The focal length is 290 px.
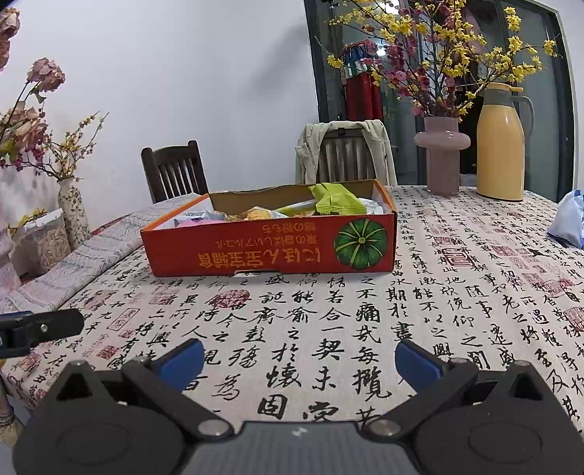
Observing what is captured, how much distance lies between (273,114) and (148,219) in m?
1.555

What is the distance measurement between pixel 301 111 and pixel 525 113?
79.46 inches

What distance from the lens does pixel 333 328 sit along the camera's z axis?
23.8cm

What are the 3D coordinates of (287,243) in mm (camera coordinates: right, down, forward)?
(-5, 6, 326)

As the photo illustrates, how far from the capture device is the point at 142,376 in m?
0.070

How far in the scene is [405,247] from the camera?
1.247 feet

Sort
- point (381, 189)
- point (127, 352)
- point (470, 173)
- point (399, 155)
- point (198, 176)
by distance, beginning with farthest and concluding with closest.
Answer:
1. point (470, 173)
2. point (399, 155)
3. point (198, 176)
4. point (381, 189)
5. point (127, 352)

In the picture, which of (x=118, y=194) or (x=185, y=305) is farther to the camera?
(x=118, y=194)

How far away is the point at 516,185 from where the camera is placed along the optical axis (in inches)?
22.72

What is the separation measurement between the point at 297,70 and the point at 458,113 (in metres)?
1.639

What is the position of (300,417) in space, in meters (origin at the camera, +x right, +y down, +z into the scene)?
(0.005, 0.109, 0.155)

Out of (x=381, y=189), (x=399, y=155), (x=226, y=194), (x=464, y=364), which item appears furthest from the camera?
(x=399, y=155)

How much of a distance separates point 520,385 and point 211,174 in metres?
1.678

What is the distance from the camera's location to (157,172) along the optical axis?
1091mm

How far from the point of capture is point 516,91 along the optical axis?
1.701ft

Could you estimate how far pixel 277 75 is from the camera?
1906 millimetres

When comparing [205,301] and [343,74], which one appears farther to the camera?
[343,74]

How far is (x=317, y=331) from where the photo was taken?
0.779ft

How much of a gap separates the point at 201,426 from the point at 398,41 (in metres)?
0.772

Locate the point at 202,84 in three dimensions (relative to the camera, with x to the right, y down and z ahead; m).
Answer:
(-0.526, -0.915, 1.503)

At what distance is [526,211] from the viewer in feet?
1.673

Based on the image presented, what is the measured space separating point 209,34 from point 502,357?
2.110 m

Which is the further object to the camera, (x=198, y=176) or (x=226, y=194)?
(x=198, y=176)
